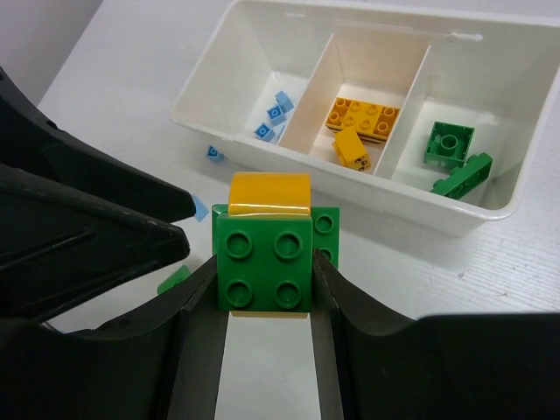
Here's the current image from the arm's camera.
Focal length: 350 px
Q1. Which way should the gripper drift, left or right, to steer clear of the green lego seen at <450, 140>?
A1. Left

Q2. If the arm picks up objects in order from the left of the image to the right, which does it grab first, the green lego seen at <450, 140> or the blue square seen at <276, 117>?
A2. The blue square

